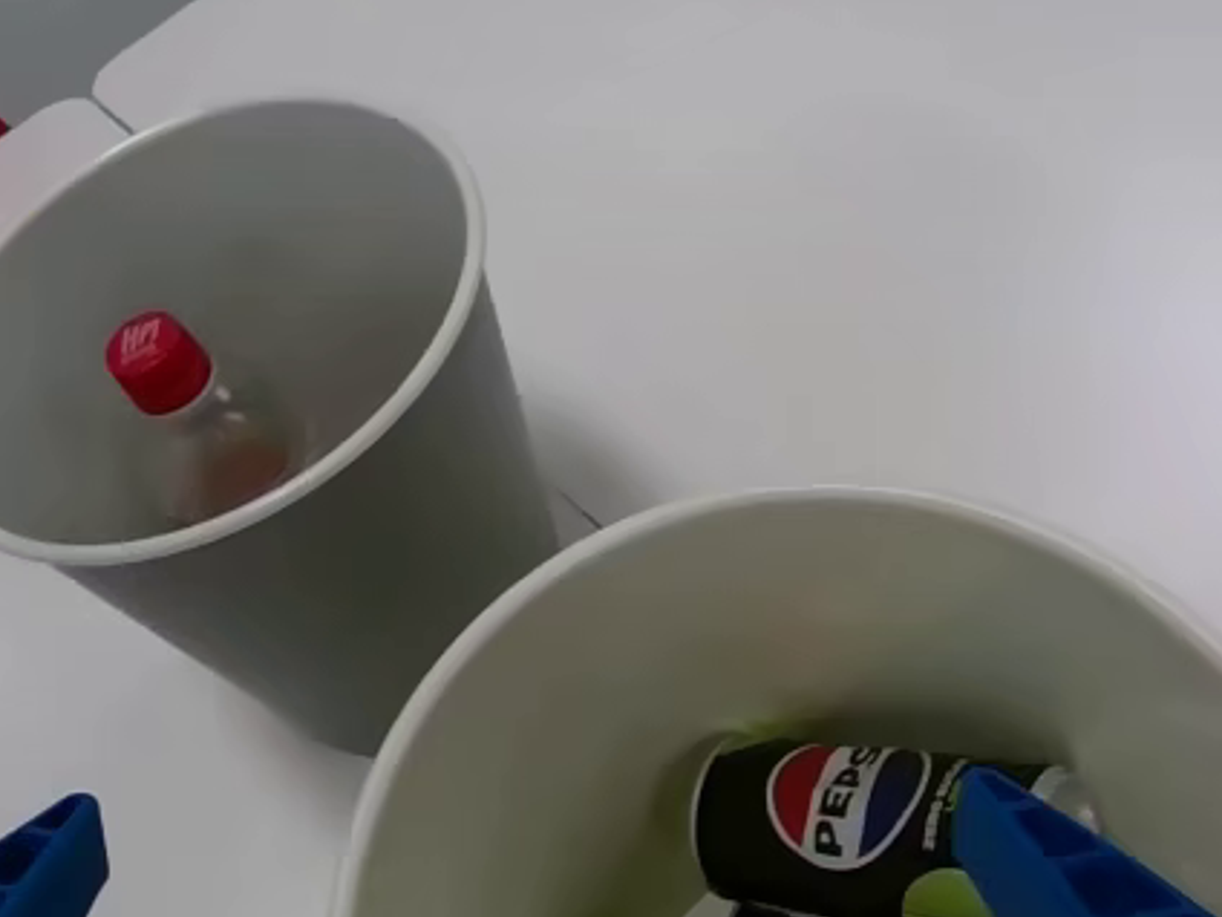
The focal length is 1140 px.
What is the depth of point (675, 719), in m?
0.344
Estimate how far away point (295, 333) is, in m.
0.500
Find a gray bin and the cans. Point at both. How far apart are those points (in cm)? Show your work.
Gray bin: pixel (376, 532), depth ≈ 36.3 cm
Cans: pixel (840, 811), depth ≈ 31.6 cm
Offset across the image ≈ 15.6 cm
Depth offset = 36.3 - 31.6 = 4.7 cm
Total distance = sqrt(offset across the image^2 + depth offset^2) = sqrt(15.6^2 + 4.7^2) = 16.3 cm
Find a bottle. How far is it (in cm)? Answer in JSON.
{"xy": [188, 416], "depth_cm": 41.5}
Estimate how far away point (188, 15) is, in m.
0.933
